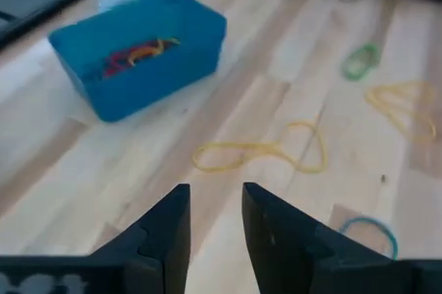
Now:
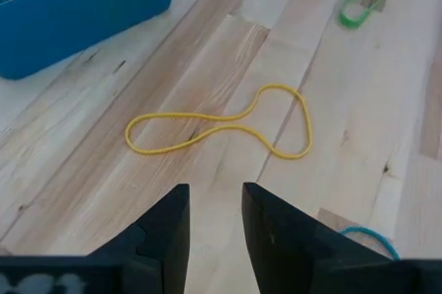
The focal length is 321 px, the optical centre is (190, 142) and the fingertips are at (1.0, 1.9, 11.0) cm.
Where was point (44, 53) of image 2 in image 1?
[133, 105]
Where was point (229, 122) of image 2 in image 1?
[266, 148]
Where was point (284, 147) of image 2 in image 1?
[307, 165]
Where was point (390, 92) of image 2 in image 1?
[385, 125]
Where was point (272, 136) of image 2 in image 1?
[297, 157]
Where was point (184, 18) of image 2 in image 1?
[227, 77]
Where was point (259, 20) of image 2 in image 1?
[282, 77]
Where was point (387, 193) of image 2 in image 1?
[384, 195]
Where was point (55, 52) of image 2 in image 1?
[140, 104]
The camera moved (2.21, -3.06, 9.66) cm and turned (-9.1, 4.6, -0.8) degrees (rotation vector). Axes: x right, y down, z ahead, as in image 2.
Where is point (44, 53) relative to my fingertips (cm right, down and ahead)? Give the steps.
Same point in image 1: (133, 105)
Lens distortion: small
Without the rotation = (133, 105) rotated by (9.1, -4.6, 0.8) degrees = (105, 50)
Shift in x = 105 - 44 = 61 px
Pixels from centre = 105 - 190 = -85 px
Depth = (focal length * move right - pixels from centre * move ahead) / shift = (321 * 2.21 - (-85) * 9.66) / 61 = (709.41 - (-821.1)) / 61 = 1530.51 / 61 = 25.1 cm
Right of the camera = (x - centre x) * depth / focal length = (44 - 190) * 25.1 / 321 = -11.4 cm
Down from the camera = (y - centre y) * depth / focal length = (53 - 142) * 25.1 / 321 = -7.0 cm
Offset = (right, down, depth) - fingertips = (-11.4, -7.0, 25.1) - (1.0, 1.9, 11.0) = (-12.4, -8.9, 14.1) cm
If I closed now, would that point be between the fingertips? no
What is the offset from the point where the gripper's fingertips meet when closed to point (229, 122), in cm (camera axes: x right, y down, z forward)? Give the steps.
Same point in image 1: (266, 148)
Lens distortion: small
Without the rotation = (266, 148) rotated by (9.1, -4.6, 0.8) degrees = (240, 98)
Shift in y = 98 - 122 = -24 px
Pixels from centre = 98 - 142 = -44 px
Depth = (focal length * move down - pixels from centre * move ahead) / shift = (321 * (-3.06) - (-44) * 9.66) / (-24) = (-982.26 - (-425.04)) / (-24) = -557.22 / (-24) = 23.2 cm
Right of the camera = (x - centre x) * depth / focal length = (229 - 190) * 23.2 / 321 = 2.8 cm
Down from the camera = (y - centre y) * depth / focal length = (122 - 142) * 23.2 / 321 = -1.4 cm
Offset = (right, down, depth) - fingertips = (2.8, -1.4, 23.2) - (1.0, 1.9, 11.0) = (1.8, -3.3, 12.2) cm
If I closed now, would that point be between the fingertips? no
